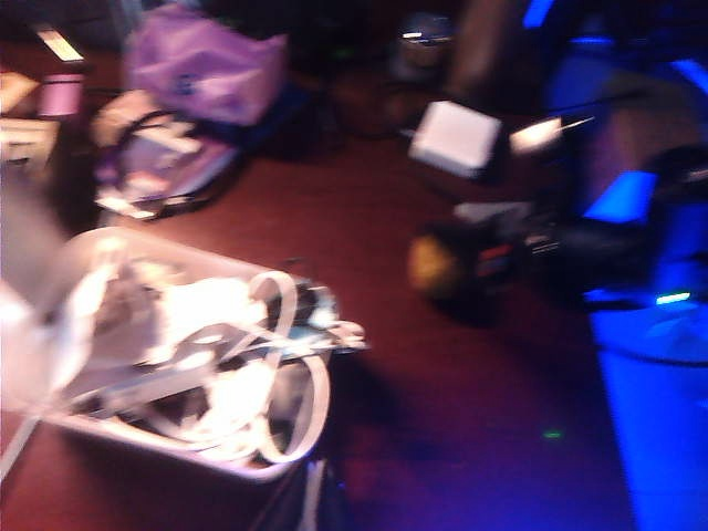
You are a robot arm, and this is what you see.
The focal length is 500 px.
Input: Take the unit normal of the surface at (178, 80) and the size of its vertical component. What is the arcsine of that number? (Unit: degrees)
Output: 35 degrees
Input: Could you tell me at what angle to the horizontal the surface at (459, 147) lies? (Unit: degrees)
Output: 1 degree
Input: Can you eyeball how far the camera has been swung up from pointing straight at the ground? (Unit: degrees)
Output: 28 degrees
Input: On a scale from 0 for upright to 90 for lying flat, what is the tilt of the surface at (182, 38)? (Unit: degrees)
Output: 59 degrees
